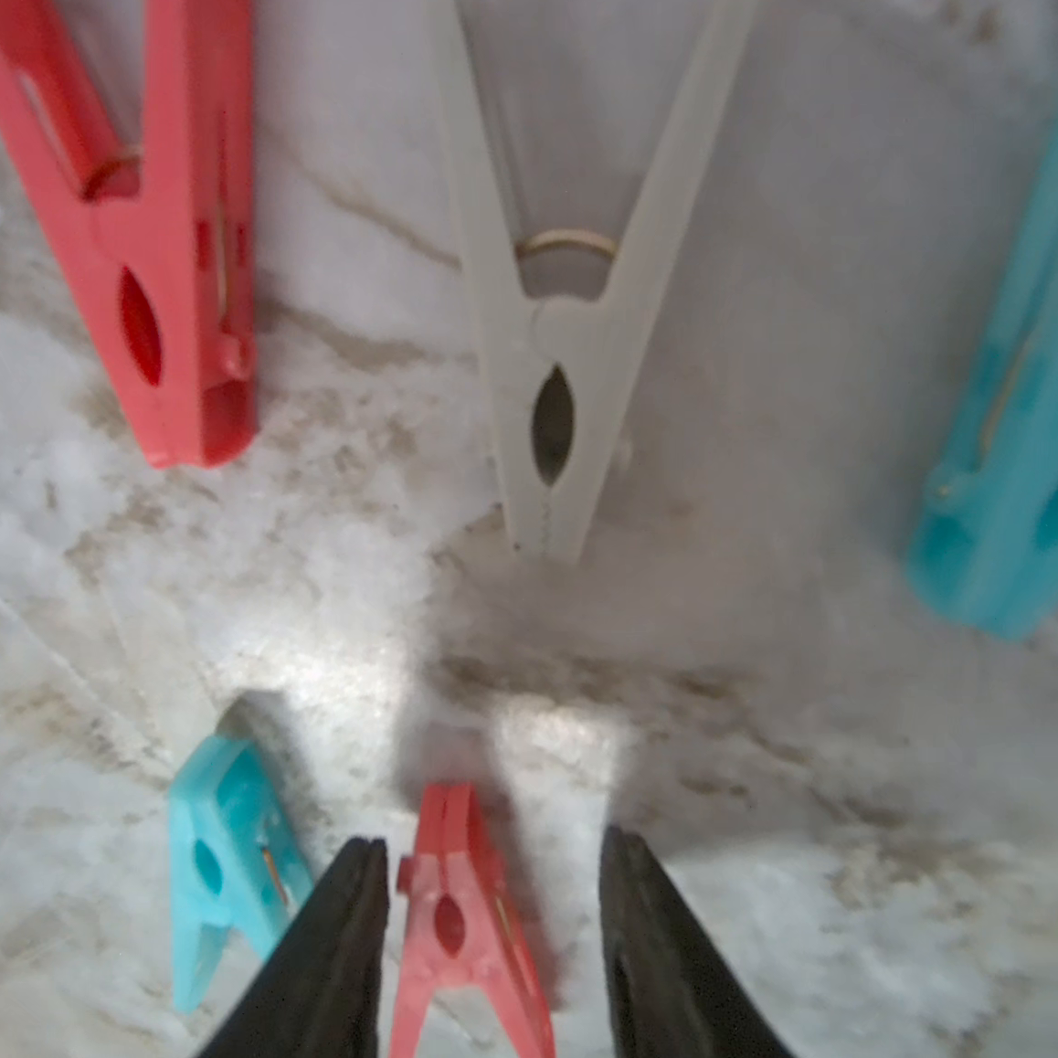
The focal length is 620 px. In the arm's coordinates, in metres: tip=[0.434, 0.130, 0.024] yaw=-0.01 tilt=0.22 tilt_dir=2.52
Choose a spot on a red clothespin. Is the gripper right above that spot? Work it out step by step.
Red clothespin: pixel (465, 929)
Going straight down, the gripper lands at: (501, 868)
Gap right in the picture ≈ -0.006 m
Gap up in the picture ≈ -0.011 m
Picture right, in the arm's axes = (cos(yaw), sin(yaw)) = (cos(-0.01), sin(-0.01)) = (1.000, -0.010)
Picture up, in the arm's axes = (-sin(yaw), cos(yaw)) = (0.010, 1.000)
Move = gap right × picture right + gap up × picture up = -0.006 × (1.000, -0.010) + (-0.011) × (0.010, 1.000) = (-0.006, -0.011) m
Goal = tip + move = (0.434, 0.130) + (-0.006, -0.011) = (0.428, 0.119) m
Length of the move = √((-0.006)² + (-0.011)²) = 0.013 m
Lined up (within 0.02 m)? 0.013 < 0.02, so yes
